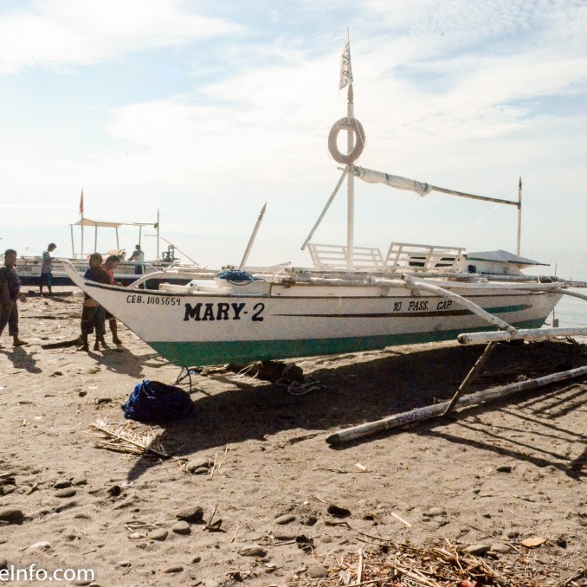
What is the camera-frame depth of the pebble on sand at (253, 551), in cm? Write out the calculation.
Edges: (239, 551), (267, 553)
Physical size across the line of sight ≈ 21.1 cm
Size in the image = sqrt((267 - 239)^2 + (553 - 551)^2) = 28 px
Focal length ≈ 520 px
Depth = focal length * physical size / size in the image = 520 * 21.1 / 28 = 391.9 cm
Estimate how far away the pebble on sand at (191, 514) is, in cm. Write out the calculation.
Edges: (176, 514), (203, 514)
Physical size across the line of sight ≈ 23.7 cm
Size in the image = 203 - 176 = 27 px
Depth = focal length * physical size / size in the image = 520 * 23.7 / 27 = 456.4 cm
